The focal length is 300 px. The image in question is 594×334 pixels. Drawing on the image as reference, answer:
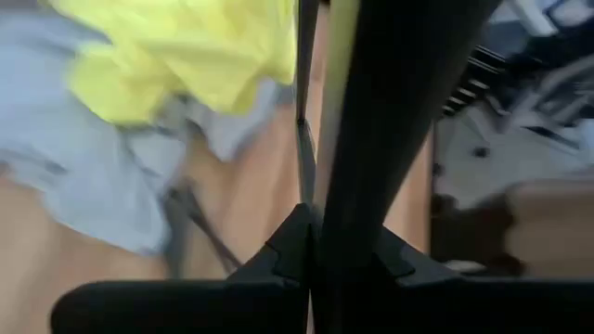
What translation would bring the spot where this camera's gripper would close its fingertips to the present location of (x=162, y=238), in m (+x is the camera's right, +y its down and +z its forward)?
(-0.209, 0.082, 0.326)

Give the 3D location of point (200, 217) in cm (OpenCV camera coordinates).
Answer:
(-15.2, 7.4, 46.4)

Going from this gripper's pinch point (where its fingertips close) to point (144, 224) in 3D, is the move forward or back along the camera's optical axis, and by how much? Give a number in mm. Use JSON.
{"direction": "forward", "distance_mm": 311}

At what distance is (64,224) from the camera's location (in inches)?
15.61

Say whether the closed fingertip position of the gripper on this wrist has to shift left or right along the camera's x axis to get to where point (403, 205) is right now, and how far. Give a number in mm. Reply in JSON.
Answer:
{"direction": "right", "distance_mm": 197}

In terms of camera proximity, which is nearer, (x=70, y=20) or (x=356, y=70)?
(x=356, y=70)

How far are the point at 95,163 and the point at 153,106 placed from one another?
0.12m

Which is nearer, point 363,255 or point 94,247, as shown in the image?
point 363,255

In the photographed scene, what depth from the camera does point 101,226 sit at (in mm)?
408

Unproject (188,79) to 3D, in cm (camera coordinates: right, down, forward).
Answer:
(-16.8, -13.7, 45.6)

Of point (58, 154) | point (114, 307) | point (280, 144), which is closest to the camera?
point (114, 307)

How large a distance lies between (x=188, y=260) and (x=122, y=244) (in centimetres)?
9.2

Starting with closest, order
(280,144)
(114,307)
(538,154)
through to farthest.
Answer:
(114,307)
(280,144)
(538,154)

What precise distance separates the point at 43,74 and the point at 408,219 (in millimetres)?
644

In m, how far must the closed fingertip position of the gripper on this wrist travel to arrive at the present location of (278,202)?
0.41

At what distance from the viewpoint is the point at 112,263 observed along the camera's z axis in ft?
1.34

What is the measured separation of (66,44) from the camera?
1.464 feet

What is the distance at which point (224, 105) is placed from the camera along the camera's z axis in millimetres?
474

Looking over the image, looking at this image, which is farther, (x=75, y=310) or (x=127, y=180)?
(x=127, y=180)

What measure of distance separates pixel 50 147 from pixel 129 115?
10.4 centimetres

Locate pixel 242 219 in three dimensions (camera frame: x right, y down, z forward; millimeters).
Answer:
(-91, 80, 485)

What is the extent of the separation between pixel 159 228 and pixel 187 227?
0.131 ft

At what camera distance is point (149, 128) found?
46.5 cm

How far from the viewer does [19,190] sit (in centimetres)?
39.6

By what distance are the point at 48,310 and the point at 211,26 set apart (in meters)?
0.44

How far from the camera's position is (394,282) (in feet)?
0.19

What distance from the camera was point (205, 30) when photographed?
45.5 cm
